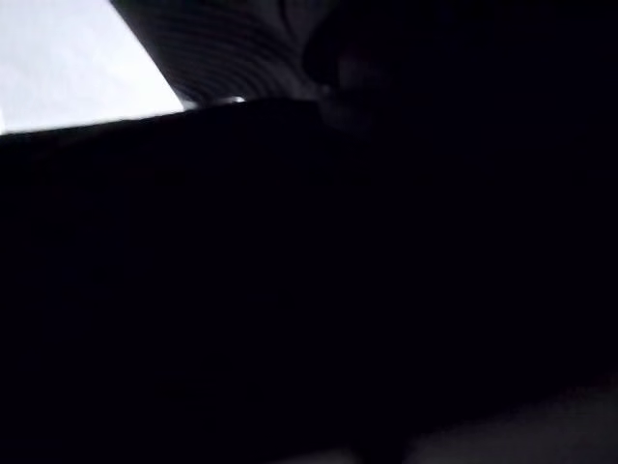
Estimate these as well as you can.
Q1. how far pixel (x=605, y=418) from pixel (x=337, y=89)
In cm, please.
A1. 11.3 centimeters.

Q2. Which one's further back, pixel (x=563, y=409) or pixel (x=25, y=136)?
A2. Pixel (x=25, y=136).

Q3. How far back from the lens is pixel (x=605, y=418)? In cm, please.
A3. 5.3 centimeters.

